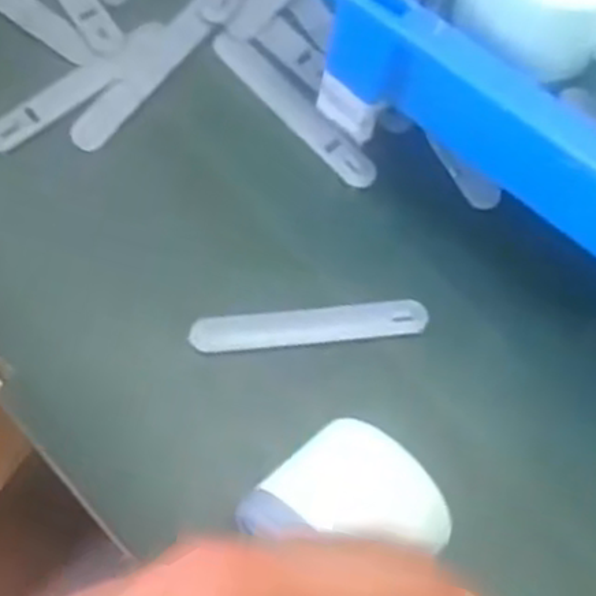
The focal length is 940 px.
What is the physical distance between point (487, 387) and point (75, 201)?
0.612ft

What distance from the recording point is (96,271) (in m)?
0.38

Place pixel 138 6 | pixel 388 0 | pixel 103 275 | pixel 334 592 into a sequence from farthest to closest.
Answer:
pixel 138 6 → pixel 103 275 → pixel 388 0 → pixel 334 592

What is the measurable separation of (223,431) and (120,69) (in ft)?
0.55

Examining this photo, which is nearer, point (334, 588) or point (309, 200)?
point (334, 588)

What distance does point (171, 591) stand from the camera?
0.21m

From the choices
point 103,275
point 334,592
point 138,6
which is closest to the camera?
point 334,592

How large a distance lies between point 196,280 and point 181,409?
5.5 centimetres

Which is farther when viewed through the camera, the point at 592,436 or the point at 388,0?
the point at 592,436

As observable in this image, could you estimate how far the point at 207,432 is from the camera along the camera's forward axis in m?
0.36

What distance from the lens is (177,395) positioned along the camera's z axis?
0.37 meters

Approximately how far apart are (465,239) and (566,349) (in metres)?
0.06

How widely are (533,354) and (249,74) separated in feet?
0.55

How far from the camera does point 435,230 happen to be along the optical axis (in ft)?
1.33

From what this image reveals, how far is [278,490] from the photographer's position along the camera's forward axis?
1.042ft

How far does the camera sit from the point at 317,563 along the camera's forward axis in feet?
0.71

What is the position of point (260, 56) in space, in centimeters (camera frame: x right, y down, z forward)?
(-1.7, -10.5, 42.1)

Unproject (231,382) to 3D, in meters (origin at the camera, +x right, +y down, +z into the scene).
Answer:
(-0.026, 0.033, 0.368)

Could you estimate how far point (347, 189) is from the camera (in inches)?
16.00

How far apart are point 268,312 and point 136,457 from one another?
79 mm

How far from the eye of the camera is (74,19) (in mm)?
417

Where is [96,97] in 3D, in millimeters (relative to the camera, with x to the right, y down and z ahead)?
(-87, -86, 407)

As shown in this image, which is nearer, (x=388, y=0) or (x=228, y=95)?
(x=388, y=0)
